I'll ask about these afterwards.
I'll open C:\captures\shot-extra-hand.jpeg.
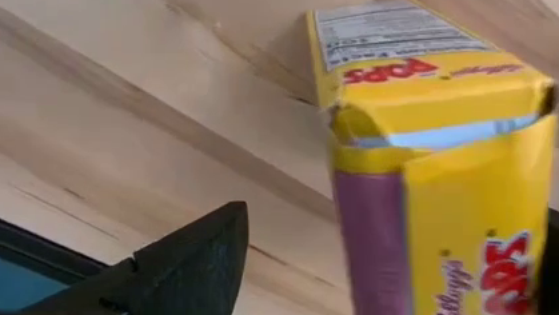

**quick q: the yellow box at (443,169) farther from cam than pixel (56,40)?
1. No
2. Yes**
1. No

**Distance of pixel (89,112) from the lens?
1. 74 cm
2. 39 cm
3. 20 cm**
3. 20 cm

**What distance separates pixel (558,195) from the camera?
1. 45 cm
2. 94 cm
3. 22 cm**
3. 22 cm

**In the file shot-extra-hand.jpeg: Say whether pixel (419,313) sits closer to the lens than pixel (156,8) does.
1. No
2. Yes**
2. Yes

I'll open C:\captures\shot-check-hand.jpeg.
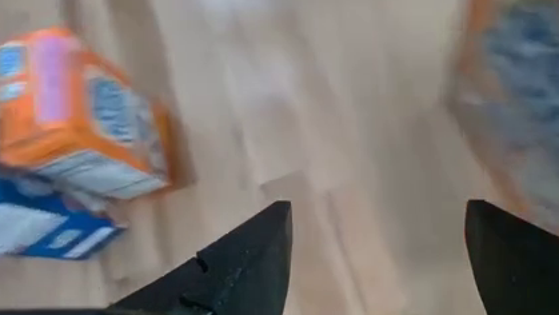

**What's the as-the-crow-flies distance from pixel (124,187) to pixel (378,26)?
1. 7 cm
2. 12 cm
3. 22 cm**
3. 22 cm

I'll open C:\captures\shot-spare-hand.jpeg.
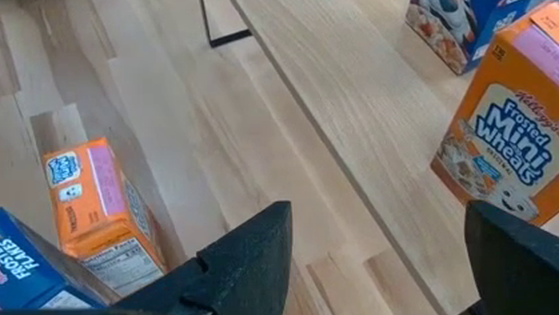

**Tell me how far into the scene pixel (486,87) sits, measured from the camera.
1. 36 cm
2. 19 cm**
2. 19 cm

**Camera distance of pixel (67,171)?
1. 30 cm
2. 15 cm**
1. 30 cm

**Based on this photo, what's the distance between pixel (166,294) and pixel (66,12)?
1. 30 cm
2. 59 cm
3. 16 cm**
2. 59 cm

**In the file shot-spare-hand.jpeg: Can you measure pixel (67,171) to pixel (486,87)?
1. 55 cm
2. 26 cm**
2. 26 cm

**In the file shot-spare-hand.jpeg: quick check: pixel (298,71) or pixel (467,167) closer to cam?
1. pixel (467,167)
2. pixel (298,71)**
1. pixel (467,167)

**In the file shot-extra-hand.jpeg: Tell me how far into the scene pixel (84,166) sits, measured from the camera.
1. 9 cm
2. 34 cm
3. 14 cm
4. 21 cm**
4. 21 cm

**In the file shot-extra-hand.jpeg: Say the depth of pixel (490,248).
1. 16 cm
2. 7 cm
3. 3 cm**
2. 7 cm

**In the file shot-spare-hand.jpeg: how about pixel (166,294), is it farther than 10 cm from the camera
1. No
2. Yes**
1. No

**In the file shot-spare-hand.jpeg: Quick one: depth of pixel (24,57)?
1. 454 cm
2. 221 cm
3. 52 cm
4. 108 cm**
3. 52 cm

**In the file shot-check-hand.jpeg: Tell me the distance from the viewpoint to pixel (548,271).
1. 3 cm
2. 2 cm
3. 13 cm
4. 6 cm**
4. 6 cm

